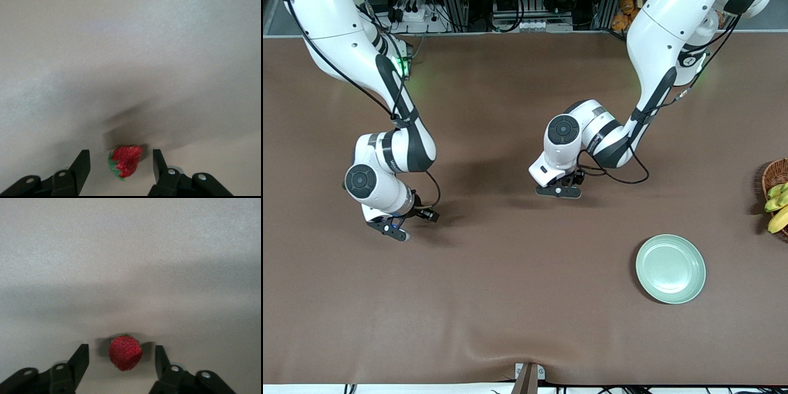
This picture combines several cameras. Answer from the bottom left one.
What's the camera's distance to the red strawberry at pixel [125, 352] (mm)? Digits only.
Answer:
136
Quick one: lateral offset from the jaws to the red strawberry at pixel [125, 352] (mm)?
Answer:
right: 5
